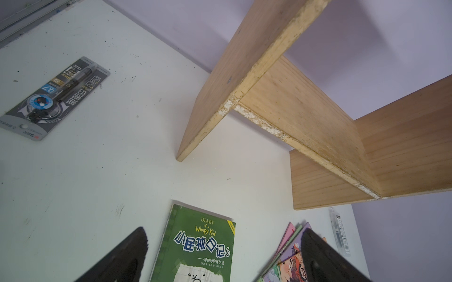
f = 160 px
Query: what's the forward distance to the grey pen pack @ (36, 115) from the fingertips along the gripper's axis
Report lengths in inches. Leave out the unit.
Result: 7.3
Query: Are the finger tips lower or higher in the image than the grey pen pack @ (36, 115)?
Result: Lower.
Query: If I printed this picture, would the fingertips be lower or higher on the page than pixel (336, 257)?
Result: Higher.
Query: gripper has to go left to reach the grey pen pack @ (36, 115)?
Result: Yes.
